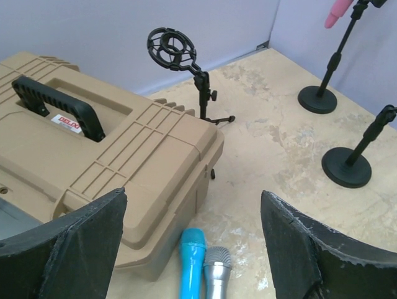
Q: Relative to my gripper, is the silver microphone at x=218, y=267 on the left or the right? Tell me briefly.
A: I'd say right.
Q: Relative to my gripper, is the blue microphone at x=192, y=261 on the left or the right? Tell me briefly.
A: I'd say left.
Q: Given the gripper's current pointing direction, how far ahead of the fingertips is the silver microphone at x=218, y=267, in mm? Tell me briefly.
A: Roughly 66 mm.
